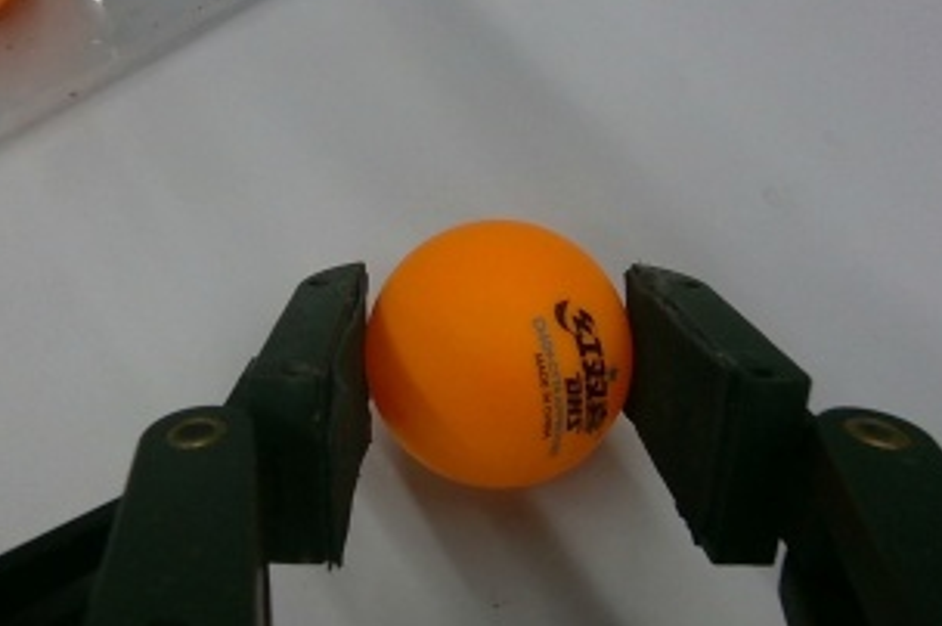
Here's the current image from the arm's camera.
Can the hand, opened 0.6 inches, get around the orange ping-pong ball at <500, 351>? Yes or no?
Answer:
no
